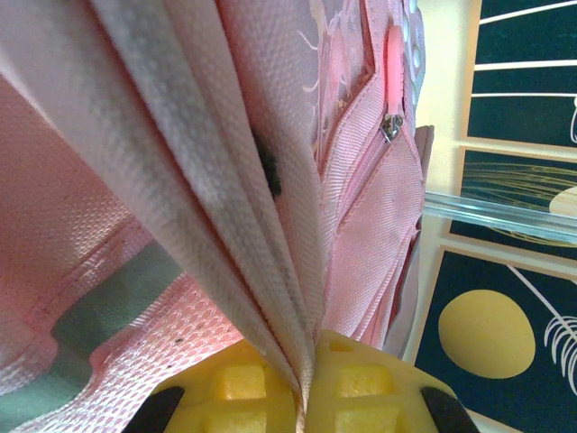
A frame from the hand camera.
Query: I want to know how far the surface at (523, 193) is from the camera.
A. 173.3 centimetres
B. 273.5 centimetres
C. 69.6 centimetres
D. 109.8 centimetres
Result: C
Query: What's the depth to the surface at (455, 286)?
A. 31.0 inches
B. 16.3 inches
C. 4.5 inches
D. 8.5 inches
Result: A
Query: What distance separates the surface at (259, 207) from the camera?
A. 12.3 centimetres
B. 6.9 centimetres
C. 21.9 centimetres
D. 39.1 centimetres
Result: B
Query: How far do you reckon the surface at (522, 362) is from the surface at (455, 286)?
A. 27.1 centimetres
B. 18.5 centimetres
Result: B
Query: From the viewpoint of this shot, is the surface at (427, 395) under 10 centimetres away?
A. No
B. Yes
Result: B
